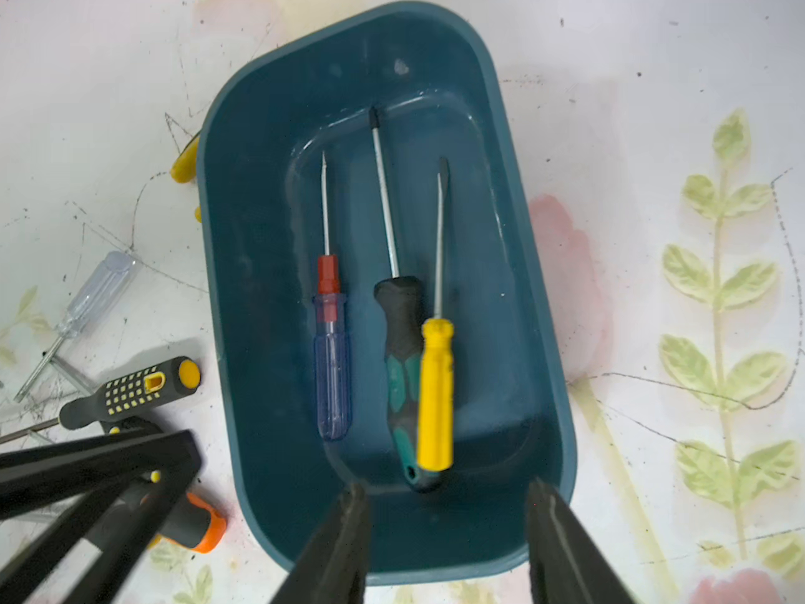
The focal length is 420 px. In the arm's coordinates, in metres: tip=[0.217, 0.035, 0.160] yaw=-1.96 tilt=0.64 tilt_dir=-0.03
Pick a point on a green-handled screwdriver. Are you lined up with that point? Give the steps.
Green-handled screwdriver: pixel (397, 292)
Where the gripper would land if lowered straight down: (512, 403)
Error right in the image ≈ -0.062 m
Error up in the image ≈ 0.058 m
Image right, in the arm's axes = (cos(yaw), sin(yaw)) = (cos(-1.96), sin(-1.96)) = (-0.379, -0.925)
Image up, in the arm's axes = (-sin(yaw), cos(yaw)) = (0.925, -0.379)
Move = error right · image right + error up · image up = -0.062 · (-0.379, -0.925) + 0.058 · (0.925, -0.379) = (0.077, 0.035) m
Target = tip + move = (0.217, 0.035) + (0.077, 0.035) = (0.294, 0.070) m
Distance to move = √(0.077² + 0.035²) = 0.085 m
Lined up (within 0.02 m)? 0.085 ≥ 0.02, so no
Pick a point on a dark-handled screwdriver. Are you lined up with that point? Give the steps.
Dark-handled screwdriver: pixel (168, 380)
Where the gripper would land if lowered straight down: (512, 403)
Error right in the image ≈ -0.218 m
Error up in the image ≈ 0.007 m
Image right, in the arm's axes = (cos(yaw), sin(yaw)) = (cos(-1.96), sin(-1.96)) = (-0.379, -0.925)
Image up, in the arm's axes = (-sin(yaw), cos(yaw)) = (0.925, -0.379)
Move = error right · image right + error up · image up = -0.218 · (-0.379, -0.925) + 0.007 · (0.925, -0.379) = (0.089, 0.199) m
Target = tip + move = (0.217, 0.035) + (0.089, 0.199) = (0.306, 0.234) m
Distance to move = √(0.089² + 0.199²) = 0.218 m
Lined up (within 0.02 m)? 0.218 ≥ 0.02, so no
